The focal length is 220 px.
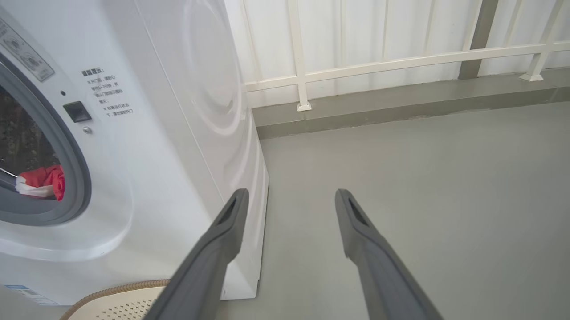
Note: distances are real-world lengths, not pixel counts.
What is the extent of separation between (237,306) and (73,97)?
485 millimetres

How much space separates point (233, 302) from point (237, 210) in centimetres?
50.7

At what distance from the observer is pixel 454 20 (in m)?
0.926

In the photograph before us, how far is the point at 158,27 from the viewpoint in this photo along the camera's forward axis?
234 millimetres

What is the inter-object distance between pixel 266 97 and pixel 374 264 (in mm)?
1121

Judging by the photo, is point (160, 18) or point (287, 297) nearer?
point (160, 18)

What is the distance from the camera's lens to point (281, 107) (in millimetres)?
1137

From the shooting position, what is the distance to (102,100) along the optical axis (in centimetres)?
20.7

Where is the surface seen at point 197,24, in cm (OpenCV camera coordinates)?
(-13.6, -21.5, 33.8)

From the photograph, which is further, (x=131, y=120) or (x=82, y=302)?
(x=82, y=302)

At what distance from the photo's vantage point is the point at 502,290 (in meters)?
0.414

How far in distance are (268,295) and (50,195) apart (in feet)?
1.548

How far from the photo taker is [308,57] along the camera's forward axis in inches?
40.13

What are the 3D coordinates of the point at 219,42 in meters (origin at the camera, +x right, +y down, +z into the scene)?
(-0.130, -0.237, 0.433)

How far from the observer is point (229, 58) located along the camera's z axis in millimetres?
483

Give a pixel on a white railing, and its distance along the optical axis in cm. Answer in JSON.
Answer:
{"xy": [380, 65], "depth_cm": 98.0}

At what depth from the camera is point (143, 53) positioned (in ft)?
0.685

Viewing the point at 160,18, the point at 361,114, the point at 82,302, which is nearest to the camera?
the point at 160,18
